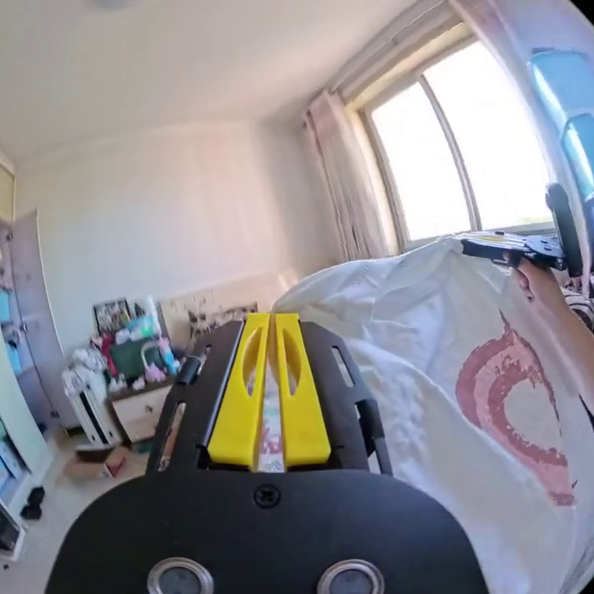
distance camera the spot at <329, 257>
264 centimeters

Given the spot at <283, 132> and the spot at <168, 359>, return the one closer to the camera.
the spot at <168, 359>

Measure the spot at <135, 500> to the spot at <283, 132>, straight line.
314 centimeters

